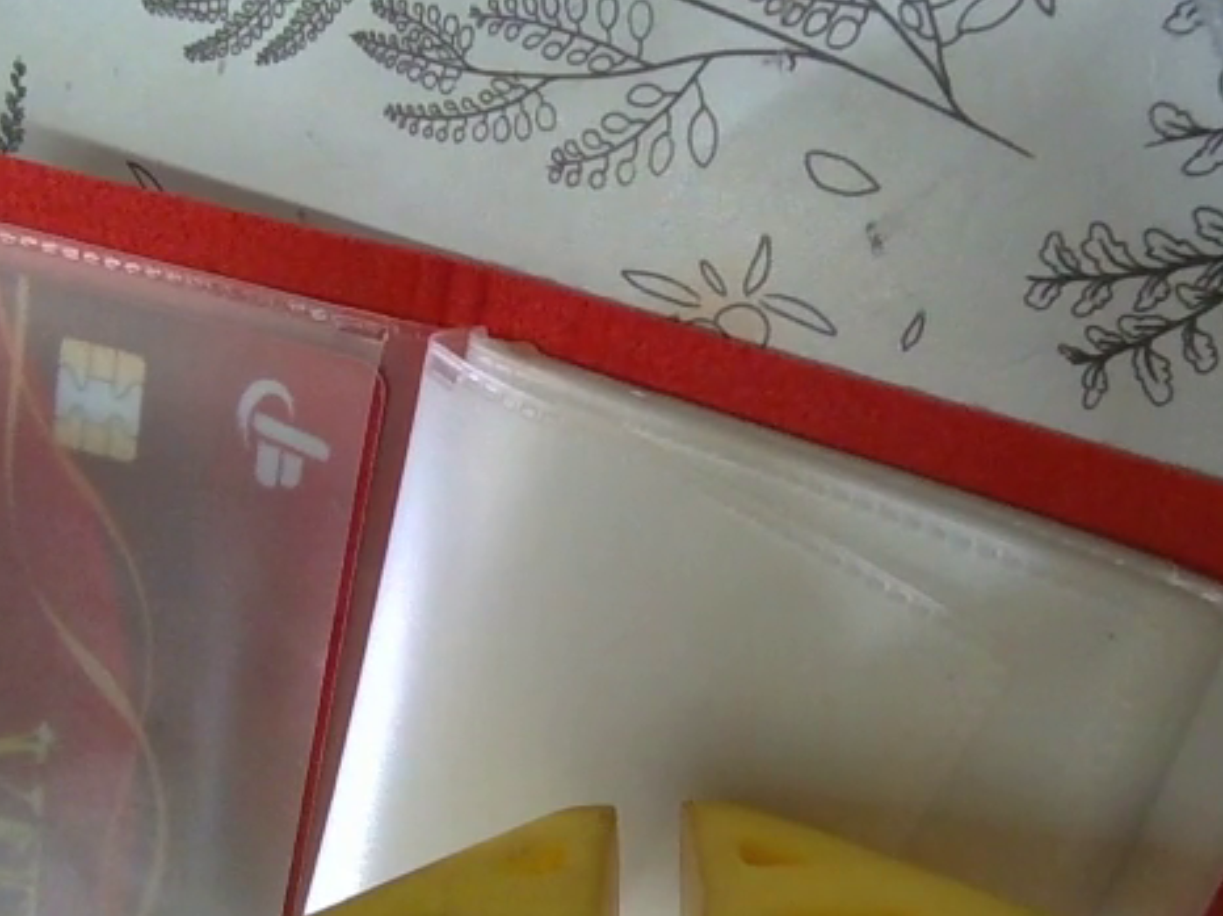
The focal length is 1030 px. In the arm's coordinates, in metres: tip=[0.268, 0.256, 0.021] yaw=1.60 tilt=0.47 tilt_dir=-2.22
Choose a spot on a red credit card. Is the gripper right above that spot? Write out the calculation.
Red credit card: at (80, 523)
Where the gripper would land: (659, 841)
Offset right in the image: about -0.059 m
Offset up in the image: about 0.029 m
Image right, in the arm's axes = (cos(yaw), sin(yaw)) = (cos(1.60), sin(1.60)) = (-0.029, 1.000)
Image up, in the arm's axes = (-sin(yaw), cos(yaw)) = (-1.000, -0.029)
Move = offset right * image right + offset up * image up = -0.059 * (-0.029, 1.000) + 0.029 * (-1.000, -0.029) = (-0.027, -0.060) m
Goal = tip + move = (0.268, 0.256) + (-0.027, -0.060) = (0.241, 0.196) m
Distance to move = sqrt((-0.027)^2 + (-0.060)^2) = 0.066 m
Lined up (within 0.02 m)? 0.066 >= 0.02, so no
